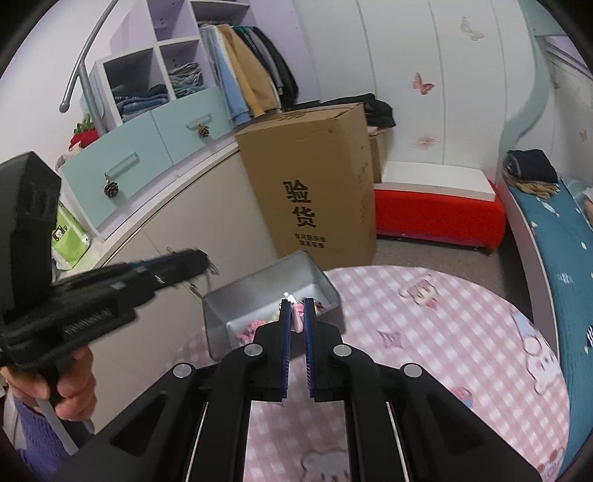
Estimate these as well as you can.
Between the red bench at (437,219) and the pink checked cloth at (426,334), the greater distance from the camera belongs to the red bench.
Relative to the camera, the tin at (267,286) sits at a depth of 0.29 m.
Measured from the camera, the tall cardboard box at (315,185) is 0.82 m away.
